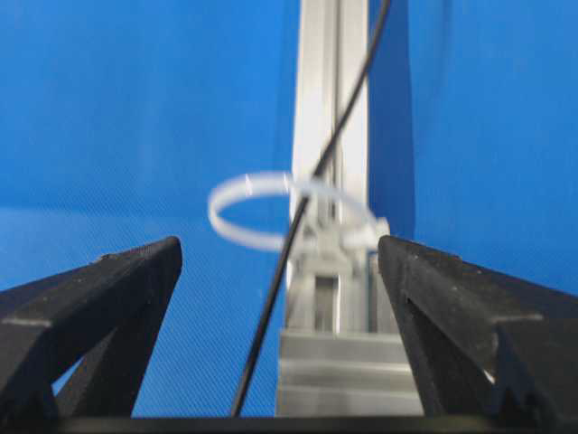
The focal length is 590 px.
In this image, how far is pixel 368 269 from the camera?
0.211m

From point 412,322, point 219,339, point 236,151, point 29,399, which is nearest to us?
point 29,399

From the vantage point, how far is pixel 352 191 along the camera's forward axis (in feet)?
0.735

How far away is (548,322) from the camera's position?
8.5cm

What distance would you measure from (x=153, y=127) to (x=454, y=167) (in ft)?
0.454

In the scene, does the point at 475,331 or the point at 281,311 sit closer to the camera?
the point at 475,331

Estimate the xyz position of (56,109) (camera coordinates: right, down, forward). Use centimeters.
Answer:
(-10.9, -5.5, 27.9)

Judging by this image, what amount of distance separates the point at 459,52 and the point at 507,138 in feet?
0.170

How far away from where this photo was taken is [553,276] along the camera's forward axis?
23.6 cm

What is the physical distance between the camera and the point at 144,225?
25.2 cm

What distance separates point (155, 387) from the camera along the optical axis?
22.4 cm

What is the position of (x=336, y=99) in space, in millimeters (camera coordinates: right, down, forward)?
(22, -53, 248)

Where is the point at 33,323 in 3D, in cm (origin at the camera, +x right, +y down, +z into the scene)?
(-3.6, 1.4, 8.4)

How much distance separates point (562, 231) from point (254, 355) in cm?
13.7

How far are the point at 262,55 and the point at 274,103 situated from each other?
0.029 meters

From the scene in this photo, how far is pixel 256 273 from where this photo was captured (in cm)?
24.1

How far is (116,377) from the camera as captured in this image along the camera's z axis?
0.394 feet

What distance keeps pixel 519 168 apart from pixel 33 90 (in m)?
0.230

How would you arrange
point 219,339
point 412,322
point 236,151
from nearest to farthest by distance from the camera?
point 412,322 < point 219,339 < point 236,151

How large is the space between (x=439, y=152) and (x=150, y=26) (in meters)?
0.158

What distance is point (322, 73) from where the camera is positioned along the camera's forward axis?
253 millimetres

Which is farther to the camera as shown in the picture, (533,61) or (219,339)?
(533,61)

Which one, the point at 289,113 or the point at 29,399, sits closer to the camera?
the point at 29,399
